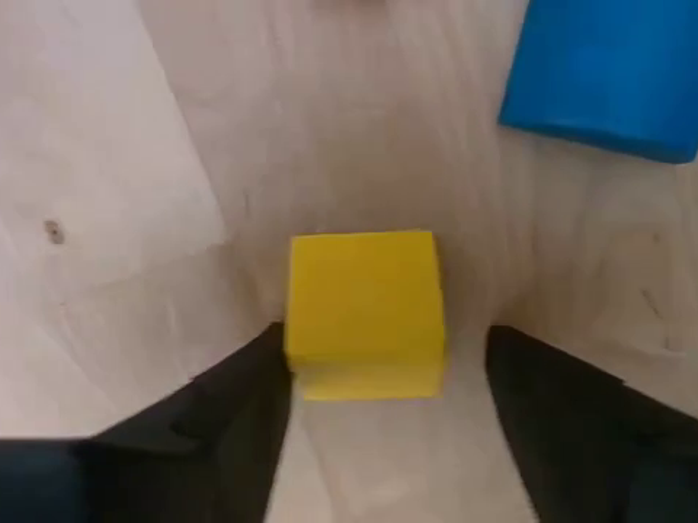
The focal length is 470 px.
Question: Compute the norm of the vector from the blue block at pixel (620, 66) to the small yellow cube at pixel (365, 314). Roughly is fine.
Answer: 2 in

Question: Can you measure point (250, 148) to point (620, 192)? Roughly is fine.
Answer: 3 in

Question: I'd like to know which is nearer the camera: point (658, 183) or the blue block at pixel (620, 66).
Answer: The blue block at pixel (620, 66)

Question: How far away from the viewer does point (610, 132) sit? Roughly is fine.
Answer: 3 in

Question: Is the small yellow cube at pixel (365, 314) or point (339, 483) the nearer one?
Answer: The small yellow cube at pixel (365, 314)

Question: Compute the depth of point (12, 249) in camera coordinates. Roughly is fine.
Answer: 4 in

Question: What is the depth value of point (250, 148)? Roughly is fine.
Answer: 4 in

